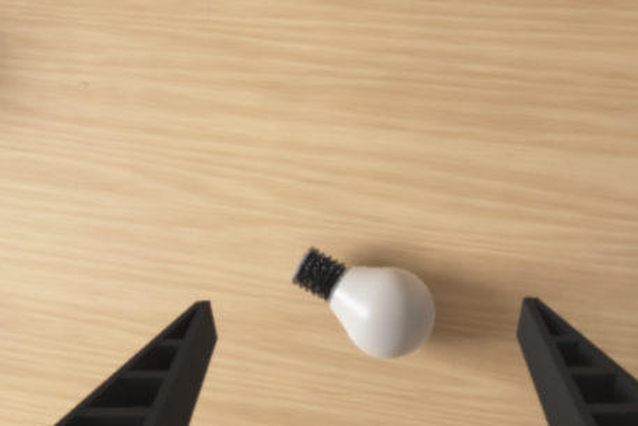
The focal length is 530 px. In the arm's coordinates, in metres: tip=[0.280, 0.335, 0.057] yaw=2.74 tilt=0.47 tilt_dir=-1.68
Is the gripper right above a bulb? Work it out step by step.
Bulb: pixel (370, 303)
Going straight down, the gripper lands at: (377, 301)
Error right in the picture ≈ -0.003 m
Error up in the picture ≈ -0.001 m
Picture right, in the arm's axes = (cos(yaw), sin(yaw)) = (cos(2.74), sin(2.74)) = (-0.920, 0.391)
Picture up, in the arm's axes = (-sin(yaw), cos(yaw)) = (-0.391, -0.920)
Move = error right * picture right + error up * picture up = -0.003 * (-0.920, 0.391) + (-0.001) * (-0.391, -0.920) = (0.003, 0.000) m
Goal = tip + move = (0.280, 0.335) + (0.003, 0.000) = (0.283, 0.335) m
Distance to move = sqrt(0.003^2 + 0.000^2) = 0.003 m
Lined up (within 0.02 m)? 0.003 < 0.02, so yes
